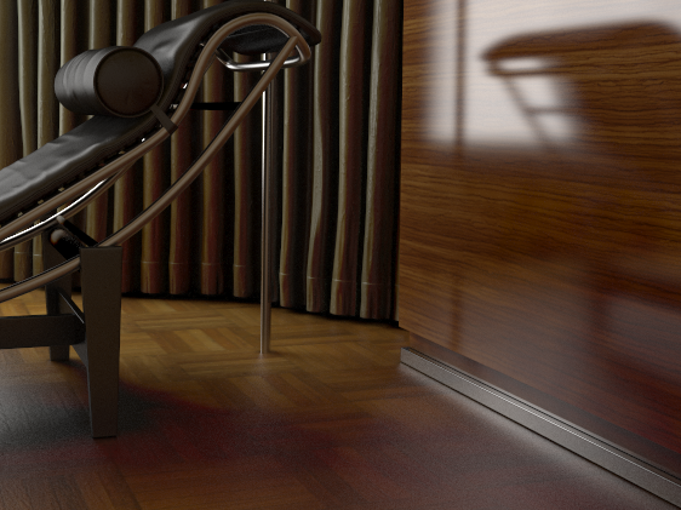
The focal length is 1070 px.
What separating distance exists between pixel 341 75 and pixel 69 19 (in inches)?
36.5

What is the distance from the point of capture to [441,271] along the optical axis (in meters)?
2.32

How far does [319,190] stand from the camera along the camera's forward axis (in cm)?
301

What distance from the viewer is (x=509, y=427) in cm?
206

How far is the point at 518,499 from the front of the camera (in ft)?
5.53

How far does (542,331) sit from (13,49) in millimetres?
2206

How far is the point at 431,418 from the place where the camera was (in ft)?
6.90

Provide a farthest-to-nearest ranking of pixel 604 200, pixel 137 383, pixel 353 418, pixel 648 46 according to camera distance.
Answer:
pixel 137 383, pixel 353 418, pixel 604 200, pixel 648 46

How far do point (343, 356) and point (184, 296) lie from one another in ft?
3.02

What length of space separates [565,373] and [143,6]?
193 cm

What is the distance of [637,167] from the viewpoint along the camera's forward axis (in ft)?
5.54

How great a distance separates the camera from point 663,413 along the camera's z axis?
1672 mm

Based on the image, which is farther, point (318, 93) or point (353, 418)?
point (318, 93)

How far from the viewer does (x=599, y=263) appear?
70.8 inches

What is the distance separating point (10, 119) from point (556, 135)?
85.1 inches

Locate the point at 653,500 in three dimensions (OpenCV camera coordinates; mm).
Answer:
(474, 370, 1697)

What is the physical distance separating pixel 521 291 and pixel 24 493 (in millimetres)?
945

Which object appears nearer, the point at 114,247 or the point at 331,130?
the point at 114,247

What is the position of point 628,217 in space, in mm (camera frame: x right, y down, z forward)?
(455, -61, 1720)

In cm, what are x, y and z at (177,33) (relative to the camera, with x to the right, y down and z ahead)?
(-31, -42, 200)

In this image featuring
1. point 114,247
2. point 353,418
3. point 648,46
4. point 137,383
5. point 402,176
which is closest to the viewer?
point 648,46

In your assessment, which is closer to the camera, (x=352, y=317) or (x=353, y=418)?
(x=353, y=418)

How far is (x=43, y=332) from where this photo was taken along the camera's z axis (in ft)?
7.13
